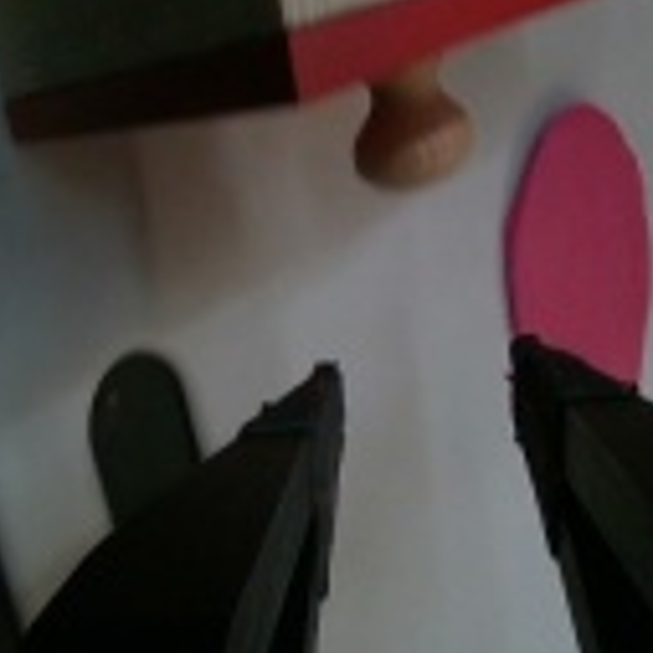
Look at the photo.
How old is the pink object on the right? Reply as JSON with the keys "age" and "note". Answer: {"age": null, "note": "The photo can't show how old the pink object is."}
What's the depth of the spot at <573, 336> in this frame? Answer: Close to 0.221 m.
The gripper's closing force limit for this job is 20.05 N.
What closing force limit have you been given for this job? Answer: 20.05 N
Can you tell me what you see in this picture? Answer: Two dark gripper fingers reach over a pale surface, with a flat pink rounded object on the right, a dark rounded piece on the left, and a red-edged object with a wooden knob at the top.
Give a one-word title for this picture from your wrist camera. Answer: Gripper
